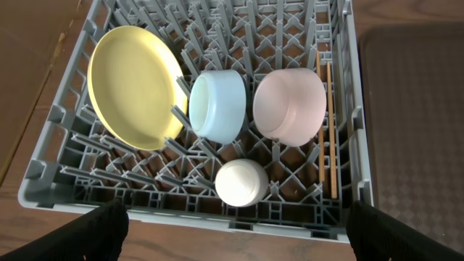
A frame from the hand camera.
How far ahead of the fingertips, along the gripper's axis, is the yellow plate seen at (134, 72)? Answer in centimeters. 29.0 centimetres
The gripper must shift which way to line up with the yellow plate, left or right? left
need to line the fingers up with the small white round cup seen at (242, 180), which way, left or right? right
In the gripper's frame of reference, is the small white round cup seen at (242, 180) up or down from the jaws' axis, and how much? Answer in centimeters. 11.1 centimetres down
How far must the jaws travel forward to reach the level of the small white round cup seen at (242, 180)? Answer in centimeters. 16.4 centimetres
